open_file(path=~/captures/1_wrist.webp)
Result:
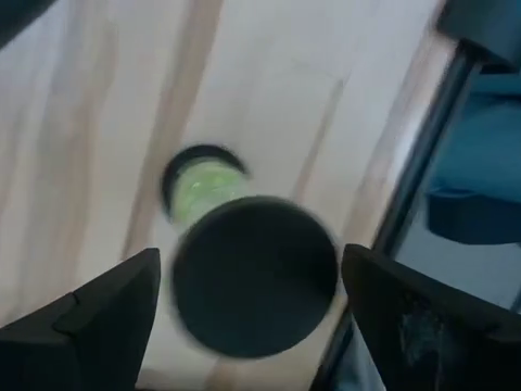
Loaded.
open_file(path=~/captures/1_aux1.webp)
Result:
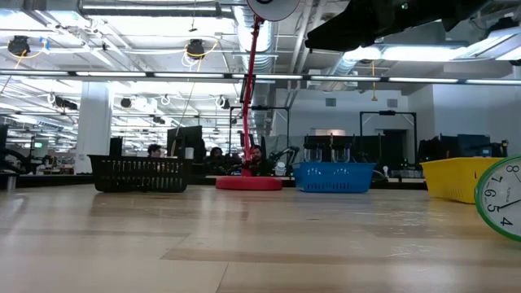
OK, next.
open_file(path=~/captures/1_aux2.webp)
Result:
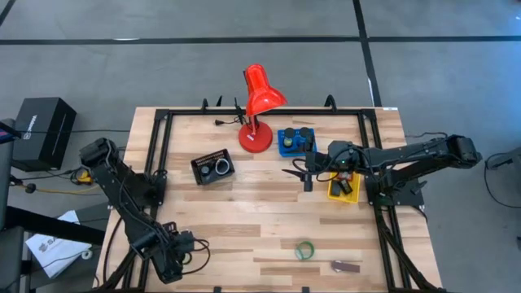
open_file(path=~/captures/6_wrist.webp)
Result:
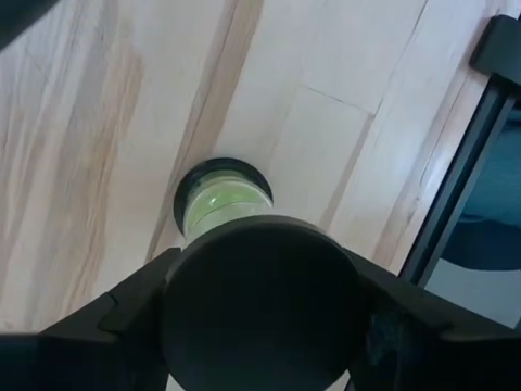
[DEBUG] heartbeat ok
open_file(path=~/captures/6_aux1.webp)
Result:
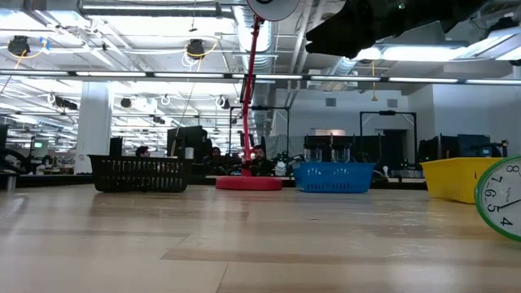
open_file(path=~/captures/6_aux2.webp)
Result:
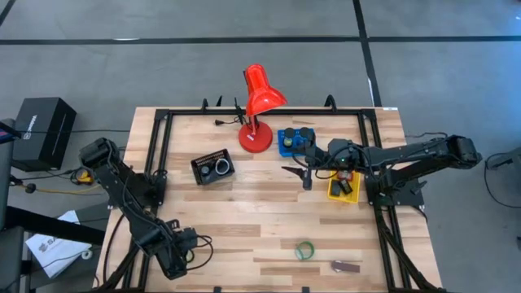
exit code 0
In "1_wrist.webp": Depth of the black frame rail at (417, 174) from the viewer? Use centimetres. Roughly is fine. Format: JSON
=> {"result_cm": 20}
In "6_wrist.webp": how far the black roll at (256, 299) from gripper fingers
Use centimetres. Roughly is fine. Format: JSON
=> {"result_cm": 3}
